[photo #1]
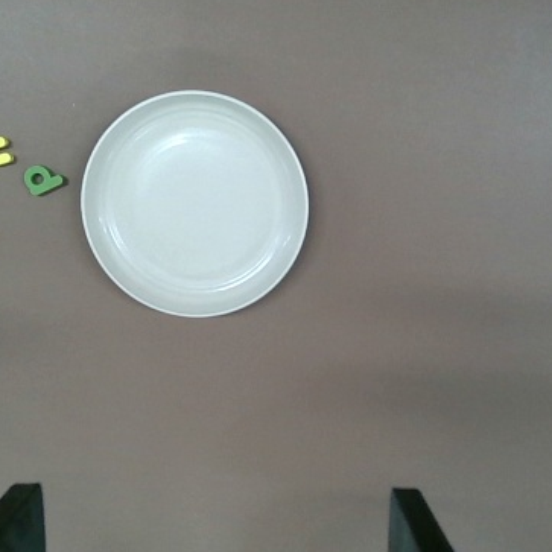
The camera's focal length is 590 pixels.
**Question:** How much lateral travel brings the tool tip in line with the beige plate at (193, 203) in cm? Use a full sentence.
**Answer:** Measured sideways from the fingers, the position of the beige plate at (193, 203) is 4.6 centimetres to the left.

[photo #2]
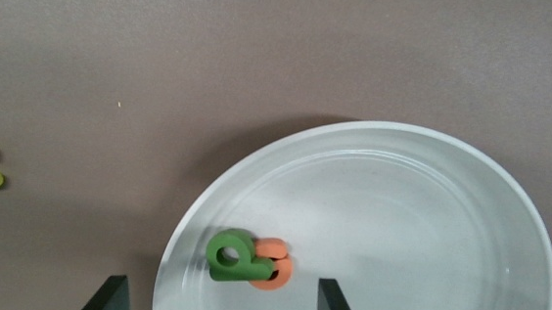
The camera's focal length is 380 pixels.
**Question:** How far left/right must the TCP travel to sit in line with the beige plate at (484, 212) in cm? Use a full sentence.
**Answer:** Laterally, the beige plate at (484, 212) lies away from the gripper tips by 12.6 centimetres to the right.

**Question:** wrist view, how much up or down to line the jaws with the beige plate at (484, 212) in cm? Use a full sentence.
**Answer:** The vertical component of the beige plate at (484, 212)'s offset from the gripper axis, in the wrist image, is 2.8 centimetres up.

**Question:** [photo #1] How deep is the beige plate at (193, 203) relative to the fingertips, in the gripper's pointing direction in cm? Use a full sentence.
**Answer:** The approach depth from the fingertips to the beige plate at (193, 203) is about 38.3 centimetres.

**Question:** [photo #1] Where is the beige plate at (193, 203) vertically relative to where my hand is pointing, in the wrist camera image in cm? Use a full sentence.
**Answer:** In the end effector frame, the vertical misalignment between the approach axis and the beige plate at (193, 203) is 9.2 centimetres up.

